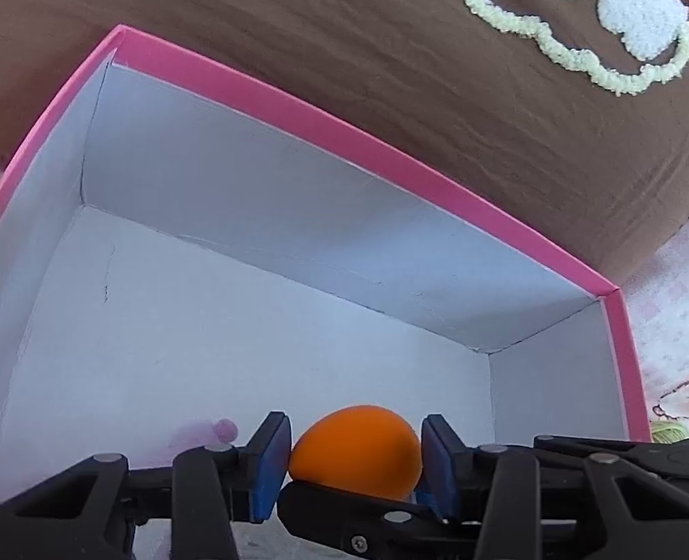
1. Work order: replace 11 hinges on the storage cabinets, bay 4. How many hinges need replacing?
The work order calls for 11 hinges to be replaced.
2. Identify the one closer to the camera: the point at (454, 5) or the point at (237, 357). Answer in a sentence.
The closer one is the point at (454, 5).
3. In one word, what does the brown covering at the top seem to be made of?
Fabric
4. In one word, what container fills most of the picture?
Box
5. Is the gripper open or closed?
The gripper is partly open, with its fingers on either side of an orange object.
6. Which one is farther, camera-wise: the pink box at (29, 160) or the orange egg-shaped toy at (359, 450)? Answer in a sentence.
The farther one is the orange egg-shaped toy.
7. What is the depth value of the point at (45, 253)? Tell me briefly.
Roughly 19.2 cm.
